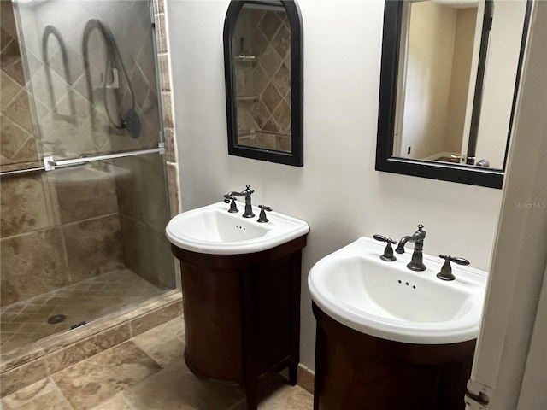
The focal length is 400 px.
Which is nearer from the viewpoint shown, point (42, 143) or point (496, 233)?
point (496, 233)

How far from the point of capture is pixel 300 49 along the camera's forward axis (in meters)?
1.58

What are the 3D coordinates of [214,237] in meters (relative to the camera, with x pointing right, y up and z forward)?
(-0.29, -0.16, 1.96)

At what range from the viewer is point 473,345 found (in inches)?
41.3

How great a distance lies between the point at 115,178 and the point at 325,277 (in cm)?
181

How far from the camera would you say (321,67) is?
1.55 m

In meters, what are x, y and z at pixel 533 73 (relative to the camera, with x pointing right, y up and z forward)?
(0.25, 0.13, 0.40)

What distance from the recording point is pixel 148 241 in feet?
8.84

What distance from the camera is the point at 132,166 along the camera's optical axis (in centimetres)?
253

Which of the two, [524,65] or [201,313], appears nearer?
[524,65]

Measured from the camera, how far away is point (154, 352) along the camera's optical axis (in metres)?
2.22

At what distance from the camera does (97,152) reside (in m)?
2.47

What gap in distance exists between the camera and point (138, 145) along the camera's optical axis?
2.46 meters

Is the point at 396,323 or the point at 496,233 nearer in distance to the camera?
the point at 496,233

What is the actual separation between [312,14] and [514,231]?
4.38 ft

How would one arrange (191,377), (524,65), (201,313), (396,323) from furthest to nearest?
(191,377)
(201,313)
(396,323)
(524,65)

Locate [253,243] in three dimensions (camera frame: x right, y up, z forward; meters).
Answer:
(-0.08, -0.14, 1.54)

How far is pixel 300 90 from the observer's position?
5.34ft

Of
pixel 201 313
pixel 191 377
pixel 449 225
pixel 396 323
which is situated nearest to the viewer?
pixel 396 323

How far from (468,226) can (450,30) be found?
0.61 meters

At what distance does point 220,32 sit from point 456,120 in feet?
3.79

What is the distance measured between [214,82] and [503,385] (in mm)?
1808

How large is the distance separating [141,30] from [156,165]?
0.76m
